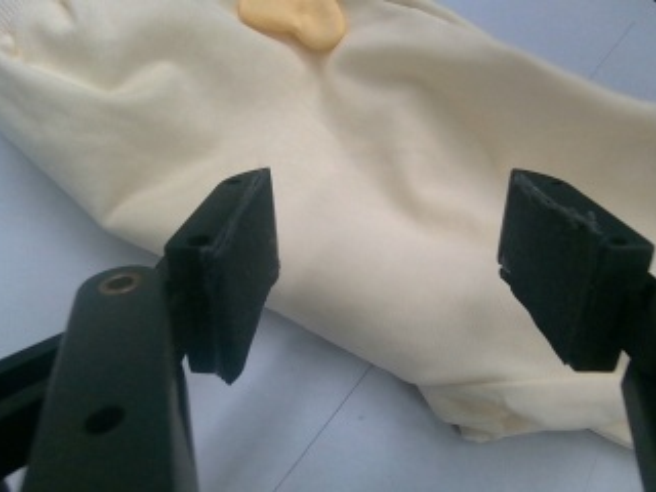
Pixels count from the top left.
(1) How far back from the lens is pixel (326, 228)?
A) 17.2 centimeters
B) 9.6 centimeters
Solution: A
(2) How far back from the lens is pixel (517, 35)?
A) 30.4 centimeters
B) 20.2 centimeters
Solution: A
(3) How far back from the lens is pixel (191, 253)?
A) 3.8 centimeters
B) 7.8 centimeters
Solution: B
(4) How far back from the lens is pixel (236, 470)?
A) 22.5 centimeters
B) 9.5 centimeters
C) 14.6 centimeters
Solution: C
